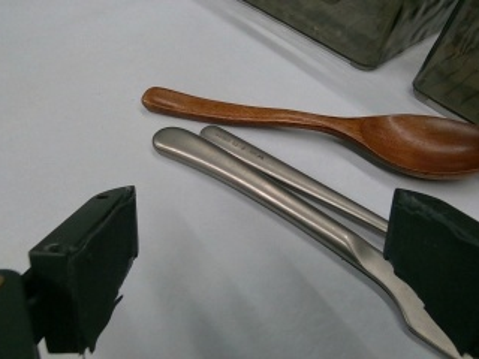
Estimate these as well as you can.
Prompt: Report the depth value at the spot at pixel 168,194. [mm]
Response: 149

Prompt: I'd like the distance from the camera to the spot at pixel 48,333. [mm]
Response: 61

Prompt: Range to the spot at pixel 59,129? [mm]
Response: 172

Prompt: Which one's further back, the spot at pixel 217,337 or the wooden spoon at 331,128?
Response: wooden spoon at 331,128

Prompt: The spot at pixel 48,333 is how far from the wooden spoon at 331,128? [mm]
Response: 146

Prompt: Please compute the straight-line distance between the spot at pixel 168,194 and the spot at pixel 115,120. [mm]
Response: 61

